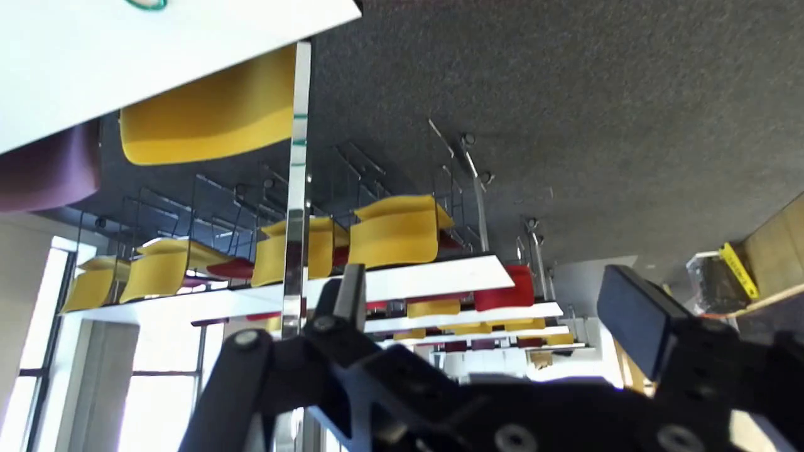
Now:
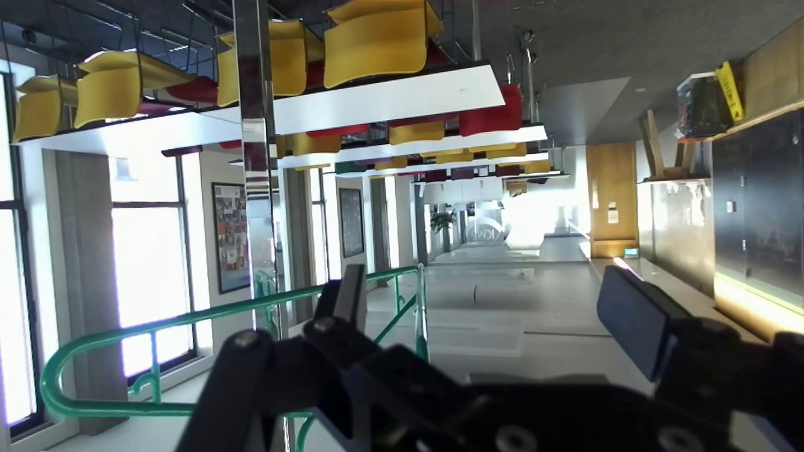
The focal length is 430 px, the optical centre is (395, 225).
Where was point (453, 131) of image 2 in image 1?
[469, 306]
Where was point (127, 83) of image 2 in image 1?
[175, 265]
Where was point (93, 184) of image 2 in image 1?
[119, 354]
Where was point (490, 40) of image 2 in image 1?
[498, 225]
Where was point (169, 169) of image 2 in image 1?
[193, 338]
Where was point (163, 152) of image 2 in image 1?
[192, 323]
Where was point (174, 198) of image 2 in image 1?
[192, 368]
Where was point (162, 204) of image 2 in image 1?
[180, 374]
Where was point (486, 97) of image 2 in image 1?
[495, 280]
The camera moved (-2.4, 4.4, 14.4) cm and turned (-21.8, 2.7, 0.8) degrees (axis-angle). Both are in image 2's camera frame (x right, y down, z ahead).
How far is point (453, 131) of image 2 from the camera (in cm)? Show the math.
In image 1: (469, 306)
Lens distortion: small
Without the rotation = (469, 306) rotated by (21.8, -2.7, -0.8) degrees = (448, 139)
Disparity in y = 139 - 131 = 8 px, too small to triangulate
Depth ≈ 357.8 cm
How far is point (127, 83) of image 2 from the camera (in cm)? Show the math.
In image 1: (175, 265)
Lens distortion: small
Without the rotation = (175, 265) rotated by (21.8, -2.7, -0.8) degrees = (139, 100)
Disparity in y = 100 - 83 = 17 px
Pixels from centre = 100 - 225 = -125 px
Depth = (focal length * move down - pixels from centre * move ahead) / disparity = (430 * 4.4 - (-125) * 14.4) / 17 = (1892 - (-1800)) / 17 = 3692 / 17 = 217.2 cm
